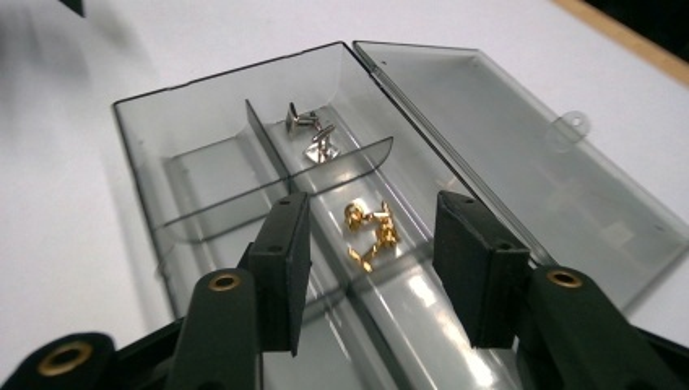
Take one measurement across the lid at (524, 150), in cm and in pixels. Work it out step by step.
Actual size ≈ 20.8 cm
Edges: (429, 47), (647, 283)
Size in the image = √((647 - 429)² + (283 - 47)²) = 321 px
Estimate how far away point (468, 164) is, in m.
0.214
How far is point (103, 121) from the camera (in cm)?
21.5
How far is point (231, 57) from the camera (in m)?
0.256
